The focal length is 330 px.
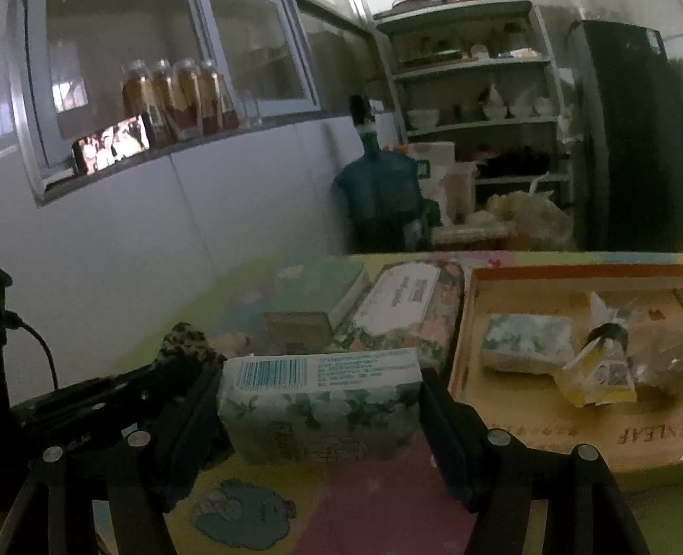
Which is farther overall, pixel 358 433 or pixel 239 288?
pixel 239 288

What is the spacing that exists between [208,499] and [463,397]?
0.653 ft

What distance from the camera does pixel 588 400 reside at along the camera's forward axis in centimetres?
15.4

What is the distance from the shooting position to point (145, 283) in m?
0.45

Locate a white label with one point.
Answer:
(405,309)

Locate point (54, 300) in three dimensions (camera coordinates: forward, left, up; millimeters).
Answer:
(312, 385, -28)

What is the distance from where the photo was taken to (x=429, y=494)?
0.511 ft

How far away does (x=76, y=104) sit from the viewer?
37.0 cm

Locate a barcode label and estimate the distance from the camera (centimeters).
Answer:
(271, 374), 10.9 centimeters

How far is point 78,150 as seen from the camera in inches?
14.39

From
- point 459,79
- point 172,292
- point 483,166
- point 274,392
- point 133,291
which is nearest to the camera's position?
point 274,392

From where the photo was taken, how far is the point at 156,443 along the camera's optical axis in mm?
67

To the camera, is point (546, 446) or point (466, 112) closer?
point (546, 446)

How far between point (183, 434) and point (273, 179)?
2.483 feet

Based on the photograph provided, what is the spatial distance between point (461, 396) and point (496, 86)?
6.743 feet

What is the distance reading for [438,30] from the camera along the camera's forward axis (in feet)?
5.24

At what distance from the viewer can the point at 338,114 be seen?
3.754 ft

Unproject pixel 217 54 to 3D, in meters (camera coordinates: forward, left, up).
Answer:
(0.661, 0.312, 0.589)

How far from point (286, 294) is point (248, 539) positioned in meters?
0.21

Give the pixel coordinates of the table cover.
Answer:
[329, 533]
